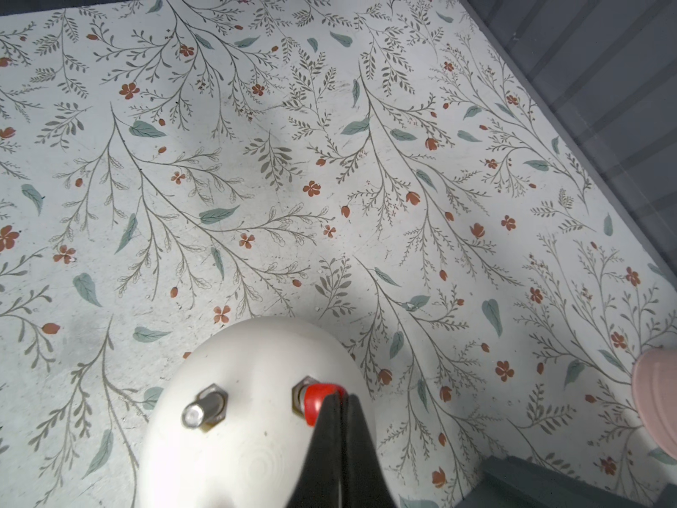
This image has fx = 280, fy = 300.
**Question:** Can you estimate how far the point at (570, 211) is from the point at (535, 276) (cm)?
**Answer:** about 10.0 cm

**Question:** Tell me which of the point at (535, 276) and the point at (291, 473) is more distant from the lens.
**Answer:** the point at (535, 276)

**Question:** Which has more distance from the camera: the point at (550, 126) or the point at (623, 259)?
**Answer:** the point at (550, 126)

**Question:** Which is nearer to the camera, would you say: the point at (425, 74) or the point at (606, 274)?
**Answer:** the point at (606, 274)

**Question:** Checking: how far is the point at (570, 211) from my camera right now (cm)?
**Answer:** about 32.3 cm

**Question:** Distance of the point at (291, 473) relative to the point at (550, 126) (cm)?
**Answer:** about 45.4 cm

